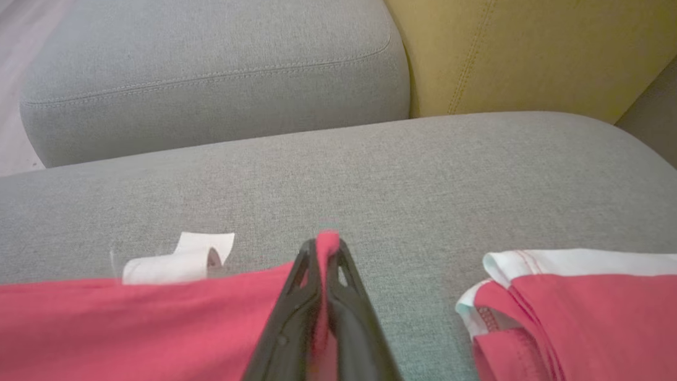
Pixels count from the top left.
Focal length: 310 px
real distance the garment near column 78, row 341 to pixel column 20, row 272 - 91 millimetres
camera range gap pixel column 244, row 234 over the garment near column 78, row 341 - 61 millimetres
shallower of pixel column 268, row 96 and pixel column 224, row 270 - pixel column 224, row 270
pixel column 20, row 272 depth from viewpoint - 171 millimetres
